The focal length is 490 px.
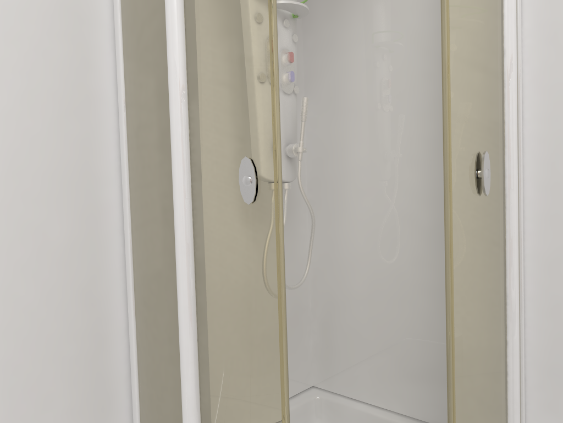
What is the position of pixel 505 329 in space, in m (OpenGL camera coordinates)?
(0.60, -0.32, -1.31)

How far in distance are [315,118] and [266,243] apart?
1023mm

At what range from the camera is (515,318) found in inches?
51.7

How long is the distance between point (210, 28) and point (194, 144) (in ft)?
0.89

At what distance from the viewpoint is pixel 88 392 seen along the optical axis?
4.57 feet

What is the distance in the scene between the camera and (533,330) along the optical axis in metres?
1.51

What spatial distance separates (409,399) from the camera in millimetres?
1802

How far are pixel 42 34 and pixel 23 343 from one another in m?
0.81

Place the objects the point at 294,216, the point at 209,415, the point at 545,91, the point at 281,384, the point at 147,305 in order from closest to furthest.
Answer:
the point at 281,384, the point at 209,415, the point at 147,305, the point at 545,91, the point at 294,216

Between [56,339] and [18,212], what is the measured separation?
1.17ft

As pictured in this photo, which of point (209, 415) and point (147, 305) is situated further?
point (147, 305)

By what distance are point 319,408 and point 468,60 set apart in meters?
1.49

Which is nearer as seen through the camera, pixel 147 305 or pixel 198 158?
pixel 198 158

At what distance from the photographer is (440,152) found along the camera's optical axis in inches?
65.8

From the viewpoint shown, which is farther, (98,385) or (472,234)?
(98,385)

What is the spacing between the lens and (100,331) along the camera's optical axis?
4.66ft

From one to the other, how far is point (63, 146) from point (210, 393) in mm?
766

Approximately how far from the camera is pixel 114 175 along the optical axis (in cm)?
145

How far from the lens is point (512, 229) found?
1300 millimetres

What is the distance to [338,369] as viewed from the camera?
2015 millimetres

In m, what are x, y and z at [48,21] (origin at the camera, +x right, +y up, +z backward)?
(-0.62, 0.51, -1.30)

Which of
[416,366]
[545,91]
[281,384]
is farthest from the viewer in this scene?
[416,366]

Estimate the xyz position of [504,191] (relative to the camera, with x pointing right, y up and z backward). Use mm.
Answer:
(595, 53, -1298)
